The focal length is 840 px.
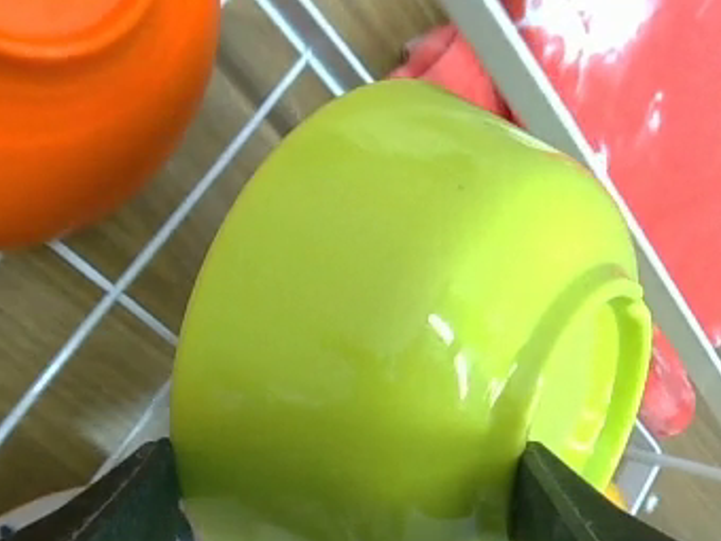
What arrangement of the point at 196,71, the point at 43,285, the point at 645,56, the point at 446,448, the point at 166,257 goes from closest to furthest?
the point at 446,448 < the point at 196,71 < the point at 43,285 < the point at 166,257 < the point at 645,56

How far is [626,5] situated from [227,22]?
0.448 feet

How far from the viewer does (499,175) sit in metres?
0.14

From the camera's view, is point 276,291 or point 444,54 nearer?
point 276,291

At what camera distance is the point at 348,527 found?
13.1 cm

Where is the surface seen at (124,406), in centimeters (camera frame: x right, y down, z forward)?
(-7.2, 4.2, 25.4)

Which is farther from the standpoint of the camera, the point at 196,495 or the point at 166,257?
the point at 166,257

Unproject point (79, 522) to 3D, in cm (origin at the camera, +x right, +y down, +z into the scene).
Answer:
(-3.6, 3.2, 10.3)

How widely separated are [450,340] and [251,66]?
0.570 ft

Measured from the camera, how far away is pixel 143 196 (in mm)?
255

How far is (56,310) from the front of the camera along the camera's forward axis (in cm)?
24.1

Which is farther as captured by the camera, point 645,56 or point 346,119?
point 645,56

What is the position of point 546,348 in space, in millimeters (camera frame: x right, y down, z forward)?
(30, 13, 135)

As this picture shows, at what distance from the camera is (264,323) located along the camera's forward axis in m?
0.13

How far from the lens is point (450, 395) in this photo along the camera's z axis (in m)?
0.13

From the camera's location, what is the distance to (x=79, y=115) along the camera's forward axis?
0.510 ft

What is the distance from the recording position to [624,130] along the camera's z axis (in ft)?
1.07

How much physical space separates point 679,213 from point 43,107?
28.8cm

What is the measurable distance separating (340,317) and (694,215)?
0.940 ft

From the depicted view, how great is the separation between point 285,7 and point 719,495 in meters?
0.39

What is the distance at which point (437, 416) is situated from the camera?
0.414 feet

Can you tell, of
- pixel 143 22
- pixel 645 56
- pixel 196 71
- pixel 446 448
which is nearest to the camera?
pixel 446 448

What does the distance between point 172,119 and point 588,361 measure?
0.10m
